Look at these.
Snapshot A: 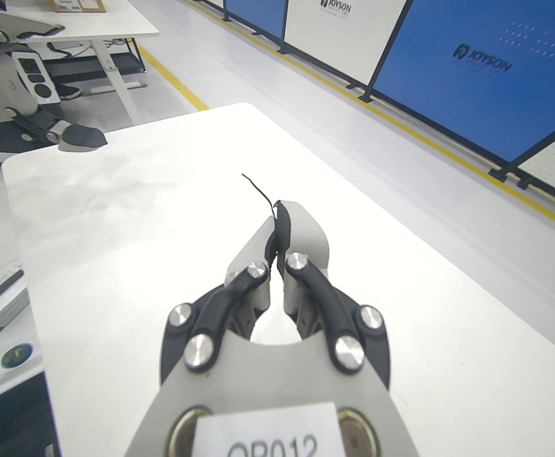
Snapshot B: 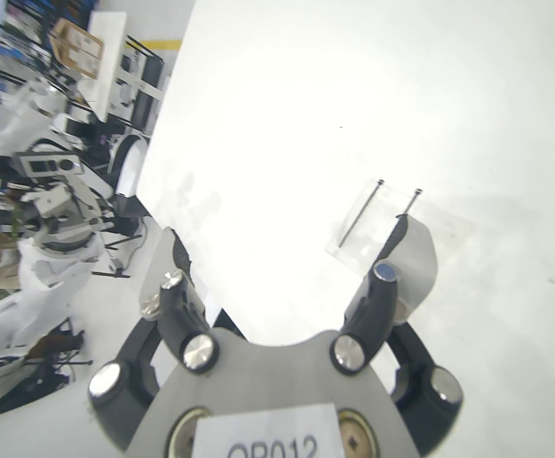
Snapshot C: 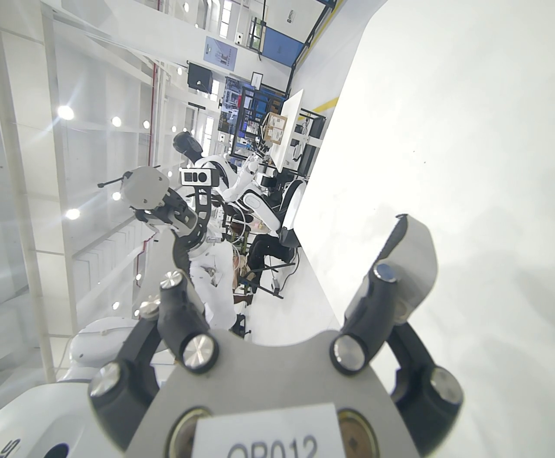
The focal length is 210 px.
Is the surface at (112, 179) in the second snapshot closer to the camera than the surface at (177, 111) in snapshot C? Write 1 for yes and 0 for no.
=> 1
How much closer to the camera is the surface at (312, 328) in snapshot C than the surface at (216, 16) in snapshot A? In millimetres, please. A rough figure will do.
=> 1044 mm.
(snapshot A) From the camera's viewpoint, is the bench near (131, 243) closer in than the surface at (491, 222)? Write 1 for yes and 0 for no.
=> 1
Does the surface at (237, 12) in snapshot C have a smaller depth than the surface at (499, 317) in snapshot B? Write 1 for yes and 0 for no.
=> 0
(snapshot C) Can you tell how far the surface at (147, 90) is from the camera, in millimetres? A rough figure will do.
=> 5045 mm.
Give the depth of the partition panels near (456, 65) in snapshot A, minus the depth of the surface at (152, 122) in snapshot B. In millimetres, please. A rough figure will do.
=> -446 mm.
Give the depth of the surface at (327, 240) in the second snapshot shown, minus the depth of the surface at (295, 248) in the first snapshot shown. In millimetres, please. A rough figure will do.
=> 163 mm.
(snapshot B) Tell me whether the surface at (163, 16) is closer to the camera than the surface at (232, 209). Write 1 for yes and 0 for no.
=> 0
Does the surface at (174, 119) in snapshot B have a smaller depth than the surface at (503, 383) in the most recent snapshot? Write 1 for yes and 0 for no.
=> 0
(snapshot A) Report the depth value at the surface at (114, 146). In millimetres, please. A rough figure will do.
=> 440 mm.
